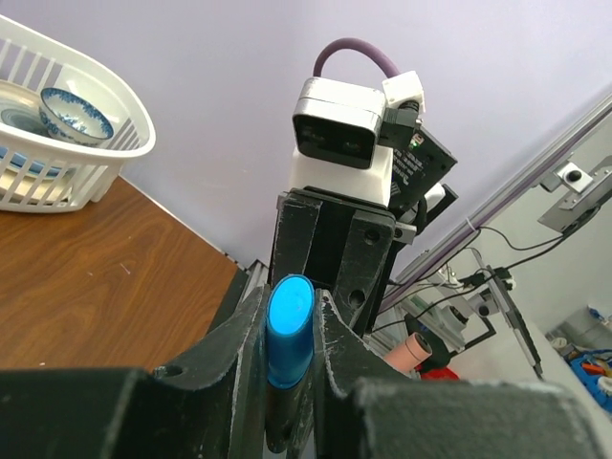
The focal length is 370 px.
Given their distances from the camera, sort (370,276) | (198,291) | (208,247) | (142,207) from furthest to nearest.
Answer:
1. (208,247)
2. (142,207)
3. (198,291)
4. (370,276)

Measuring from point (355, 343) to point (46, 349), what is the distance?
50.6 cm

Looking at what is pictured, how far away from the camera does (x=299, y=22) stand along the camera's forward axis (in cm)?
71.2

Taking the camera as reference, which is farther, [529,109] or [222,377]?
[529,109]

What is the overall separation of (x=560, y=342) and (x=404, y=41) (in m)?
2.570

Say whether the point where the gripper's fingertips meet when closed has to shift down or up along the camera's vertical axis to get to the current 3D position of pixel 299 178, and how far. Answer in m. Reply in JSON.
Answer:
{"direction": "up", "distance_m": 0.055}

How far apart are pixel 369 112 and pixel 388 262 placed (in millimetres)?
89

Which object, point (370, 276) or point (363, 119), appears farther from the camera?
point (370, 276)

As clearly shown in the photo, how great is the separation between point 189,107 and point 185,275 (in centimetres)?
36.0

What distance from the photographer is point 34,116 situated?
62.8cm

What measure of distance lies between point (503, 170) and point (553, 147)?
0.098m

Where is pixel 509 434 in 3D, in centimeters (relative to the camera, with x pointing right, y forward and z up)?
(1.6, 3.0, -1.6)

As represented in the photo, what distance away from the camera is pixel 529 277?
2445mm

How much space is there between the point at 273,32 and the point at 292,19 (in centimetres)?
4.4

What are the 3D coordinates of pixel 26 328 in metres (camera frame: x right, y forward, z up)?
(-0.349, 0.450, -0.117)

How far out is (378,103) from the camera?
0.173 m

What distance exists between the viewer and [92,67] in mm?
721

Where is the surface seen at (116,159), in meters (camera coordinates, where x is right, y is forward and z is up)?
(-0.292, 0.552, 0.110)

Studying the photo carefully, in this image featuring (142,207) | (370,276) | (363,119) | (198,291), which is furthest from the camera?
(142,207)

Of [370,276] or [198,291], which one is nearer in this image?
[370,276]

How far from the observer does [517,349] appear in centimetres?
250.3

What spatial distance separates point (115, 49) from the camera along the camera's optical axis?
0.760 m

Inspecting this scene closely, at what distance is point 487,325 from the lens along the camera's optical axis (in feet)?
6.337

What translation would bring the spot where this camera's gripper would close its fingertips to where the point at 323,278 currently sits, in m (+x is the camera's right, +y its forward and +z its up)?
(0.015, 0.064, -0.002)

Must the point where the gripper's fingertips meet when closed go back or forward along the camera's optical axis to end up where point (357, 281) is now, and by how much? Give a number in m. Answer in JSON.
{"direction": "forward", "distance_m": 0.044}

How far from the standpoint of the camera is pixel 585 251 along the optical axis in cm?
233.7

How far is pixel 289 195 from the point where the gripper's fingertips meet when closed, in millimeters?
68
